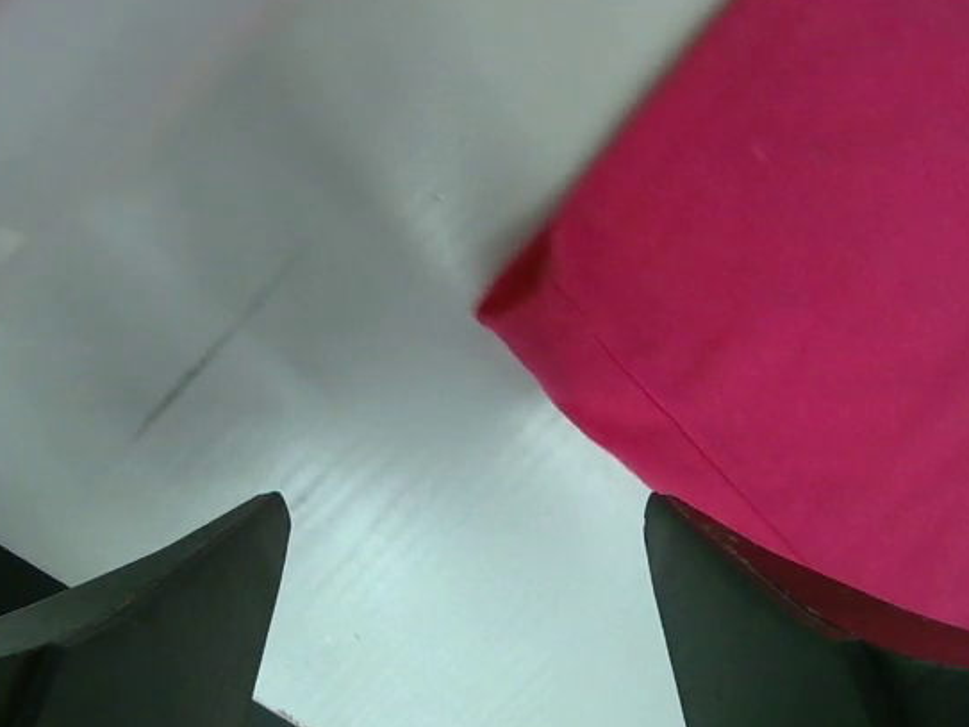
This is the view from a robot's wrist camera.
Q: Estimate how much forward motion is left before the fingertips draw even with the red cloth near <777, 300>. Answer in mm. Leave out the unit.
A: 62
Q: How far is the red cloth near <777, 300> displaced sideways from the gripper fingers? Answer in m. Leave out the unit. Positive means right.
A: 0.084
